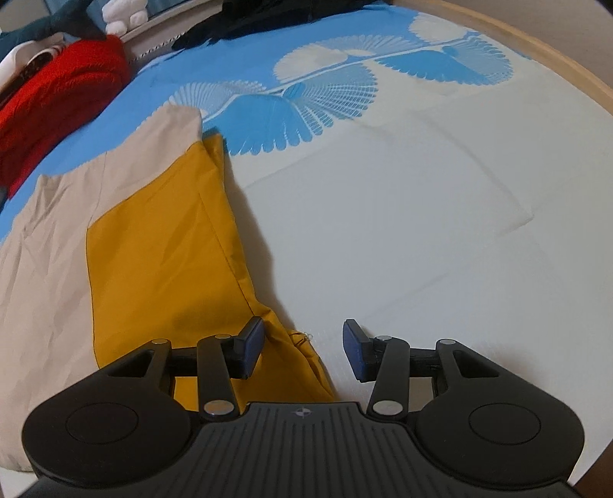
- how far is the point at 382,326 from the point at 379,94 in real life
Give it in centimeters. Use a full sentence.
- The point at 379,94 and the point at 382,326 sit about 28.7 cm from each other.
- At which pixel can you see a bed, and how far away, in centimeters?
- 421,230, 20.4 cm
